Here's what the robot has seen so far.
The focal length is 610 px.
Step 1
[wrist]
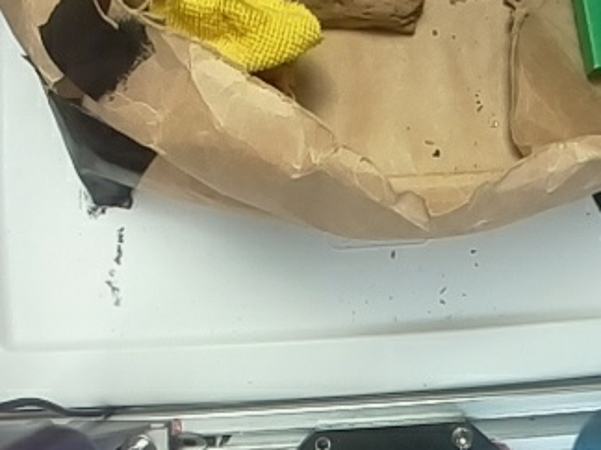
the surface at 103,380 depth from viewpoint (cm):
28.6
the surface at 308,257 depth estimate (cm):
28.6
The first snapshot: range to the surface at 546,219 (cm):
28.1
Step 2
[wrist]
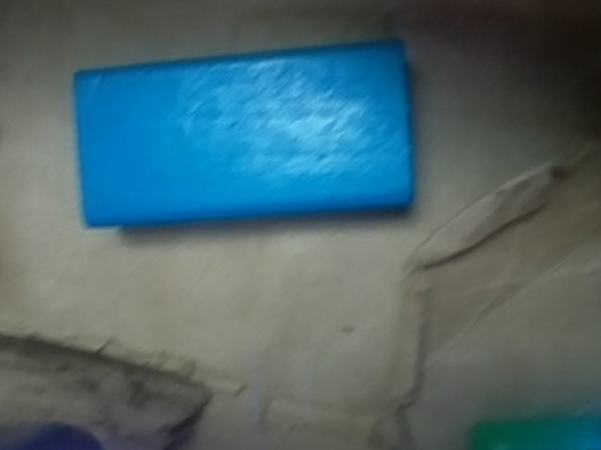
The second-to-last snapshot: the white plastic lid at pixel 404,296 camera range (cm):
28.2
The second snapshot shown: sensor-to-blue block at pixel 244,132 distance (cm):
11.1
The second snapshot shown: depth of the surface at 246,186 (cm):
11.0
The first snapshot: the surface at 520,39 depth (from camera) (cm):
28.1
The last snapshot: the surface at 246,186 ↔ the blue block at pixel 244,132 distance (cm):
1.0
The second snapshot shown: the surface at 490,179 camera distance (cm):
12.1
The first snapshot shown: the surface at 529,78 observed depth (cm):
27.5
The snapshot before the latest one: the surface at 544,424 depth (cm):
27.0
